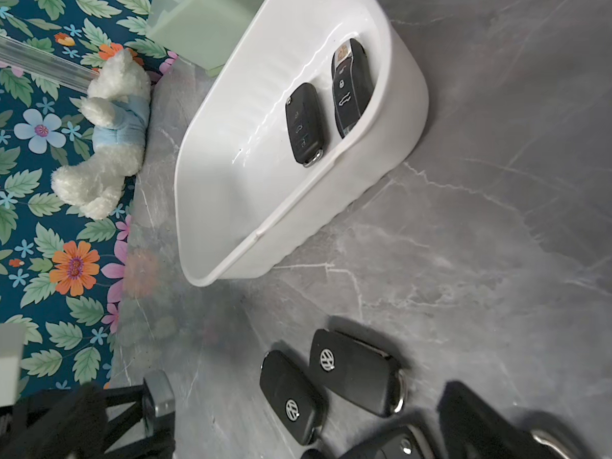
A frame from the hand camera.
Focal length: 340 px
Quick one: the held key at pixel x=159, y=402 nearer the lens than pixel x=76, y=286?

yes

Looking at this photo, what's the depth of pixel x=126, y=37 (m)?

~0.602 meters

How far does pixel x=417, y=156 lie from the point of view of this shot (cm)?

~22.4 centimeters

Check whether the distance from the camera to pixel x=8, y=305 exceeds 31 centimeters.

yes

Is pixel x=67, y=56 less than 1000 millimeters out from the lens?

yes

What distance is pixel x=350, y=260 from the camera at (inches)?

~9.9 inches

